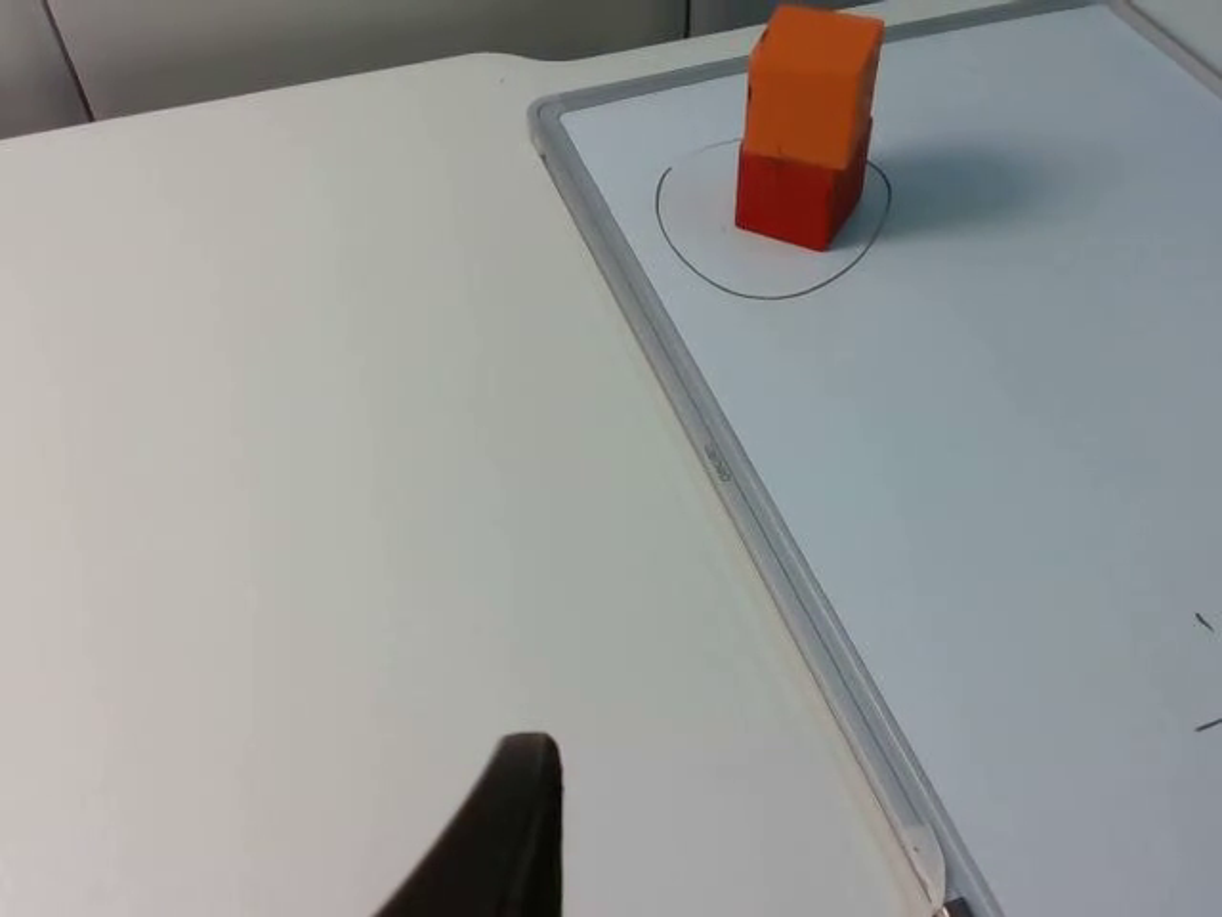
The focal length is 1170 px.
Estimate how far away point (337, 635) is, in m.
0.46
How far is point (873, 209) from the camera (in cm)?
61.6
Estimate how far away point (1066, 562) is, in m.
0.47
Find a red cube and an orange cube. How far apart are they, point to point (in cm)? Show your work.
Red cube: at (804, 197), depth ≈ 57.2 cm
Orange cube: at (812, 79), depth ≈ 52.4 cm
Gap in the image plane ≈ 4.1 cm
Depth gap = 57.2 - 52.4 = 4.8 cm
Total distance = √(gap in the image plane² + depth gap²) = √(4.1² + 4.8²) = 6.3 cm
